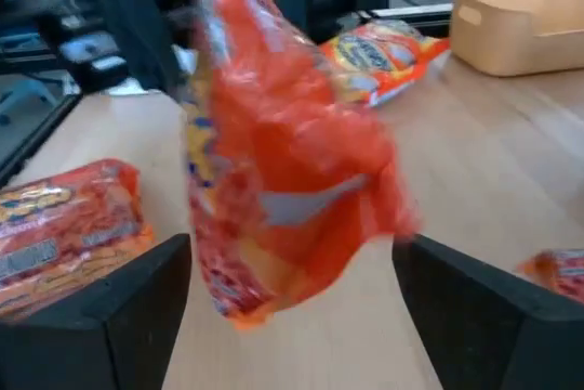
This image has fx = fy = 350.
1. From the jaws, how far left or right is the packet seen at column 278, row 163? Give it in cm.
Left: 0.4 cm.
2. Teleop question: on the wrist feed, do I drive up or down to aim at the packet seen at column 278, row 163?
Up.
